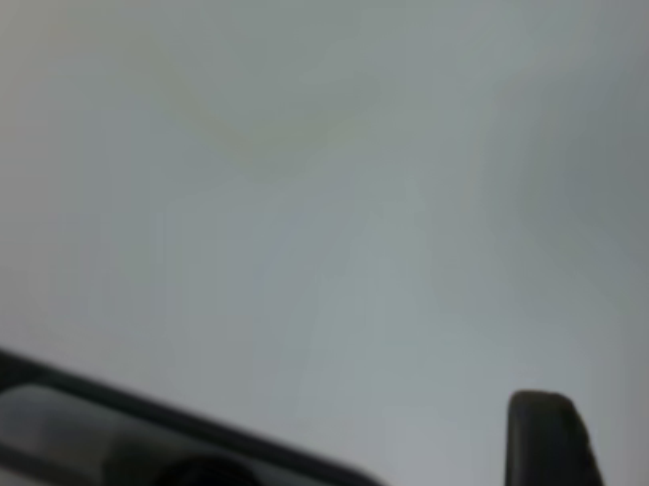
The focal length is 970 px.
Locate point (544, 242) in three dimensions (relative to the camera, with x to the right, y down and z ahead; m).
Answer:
(0.089, 0.000, 0.392)

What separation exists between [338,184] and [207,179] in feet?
0.186

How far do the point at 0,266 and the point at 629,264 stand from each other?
269 millimetres

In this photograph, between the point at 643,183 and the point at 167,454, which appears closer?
the point at 643,183

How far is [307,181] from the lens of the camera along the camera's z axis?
40.6 centimetres

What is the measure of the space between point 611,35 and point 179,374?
9.02 inches

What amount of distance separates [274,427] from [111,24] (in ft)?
0.609

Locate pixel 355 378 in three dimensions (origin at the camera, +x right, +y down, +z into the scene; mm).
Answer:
(13, 57, 414)

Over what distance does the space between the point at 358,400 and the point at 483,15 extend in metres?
0.168

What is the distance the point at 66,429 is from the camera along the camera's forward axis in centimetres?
44.4

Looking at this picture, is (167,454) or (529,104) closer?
(529,104)

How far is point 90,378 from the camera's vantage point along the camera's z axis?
43.7cm

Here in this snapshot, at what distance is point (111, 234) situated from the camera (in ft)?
1.395

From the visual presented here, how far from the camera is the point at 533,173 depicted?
38.8 cm

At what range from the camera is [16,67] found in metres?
0.422

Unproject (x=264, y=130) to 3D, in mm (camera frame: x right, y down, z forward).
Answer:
(-25, -47, 406)

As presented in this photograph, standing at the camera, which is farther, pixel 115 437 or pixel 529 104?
pixel 115 437

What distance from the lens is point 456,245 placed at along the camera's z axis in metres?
0.398

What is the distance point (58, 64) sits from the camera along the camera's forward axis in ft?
1.373

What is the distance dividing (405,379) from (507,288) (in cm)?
5.8

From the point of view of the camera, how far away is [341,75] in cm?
39.7
